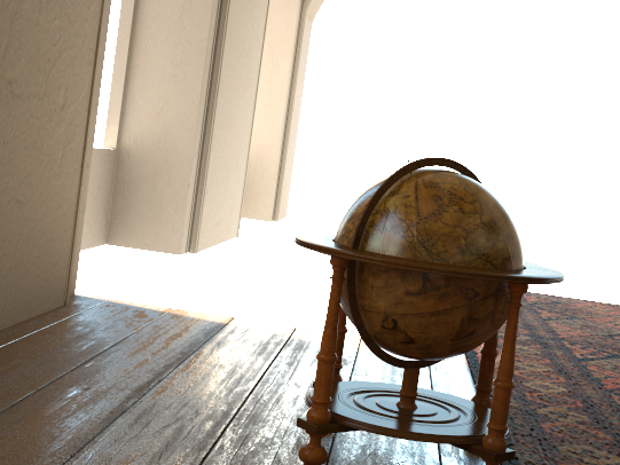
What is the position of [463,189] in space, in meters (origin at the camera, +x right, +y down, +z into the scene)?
(0.69, -0.19, 4.56)

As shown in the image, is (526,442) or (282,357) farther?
(282,357)

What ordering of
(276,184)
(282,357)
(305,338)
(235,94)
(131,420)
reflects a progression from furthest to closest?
(276,184), (235,94), (305,338), (282,357), (131,420)

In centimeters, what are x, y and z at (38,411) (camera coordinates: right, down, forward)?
(-128, 84, 483)

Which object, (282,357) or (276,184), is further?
(276,184)

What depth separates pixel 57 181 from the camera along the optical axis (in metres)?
7.21

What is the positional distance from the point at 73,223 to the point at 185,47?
15.6 ft

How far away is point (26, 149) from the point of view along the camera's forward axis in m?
6.54

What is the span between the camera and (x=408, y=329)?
177 inches

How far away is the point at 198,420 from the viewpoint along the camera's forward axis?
503cm

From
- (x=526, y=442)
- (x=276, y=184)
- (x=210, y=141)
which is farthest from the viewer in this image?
(x=276, y=184)

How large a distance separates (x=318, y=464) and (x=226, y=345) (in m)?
2.61

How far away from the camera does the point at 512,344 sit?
4403 millimetres

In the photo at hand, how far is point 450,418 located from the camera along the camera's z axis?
187 inches

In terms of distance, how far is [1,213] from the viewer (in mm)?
6286

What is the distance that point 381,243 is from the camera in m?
4.46

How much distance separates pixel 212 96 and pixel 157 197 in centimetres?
141

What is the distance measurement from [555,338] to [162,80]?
556 centimetres

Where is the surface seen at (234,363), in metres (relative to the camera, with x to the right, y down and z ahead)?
(-0.48, 0.83, 6.46)

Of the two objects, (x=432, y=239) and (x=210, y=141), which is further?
(x=210, y=141)

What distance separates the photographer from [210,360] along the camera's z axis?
6470mm

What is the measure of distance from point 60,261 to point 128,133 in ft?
15.6

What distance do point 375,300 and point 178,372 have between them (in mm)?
1916
